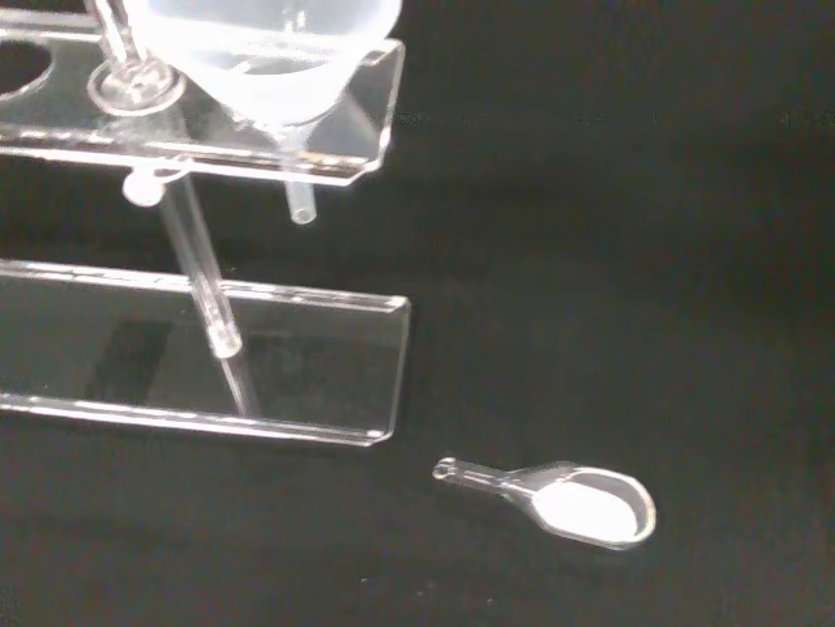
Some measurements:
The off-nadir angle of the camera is 38 deg.
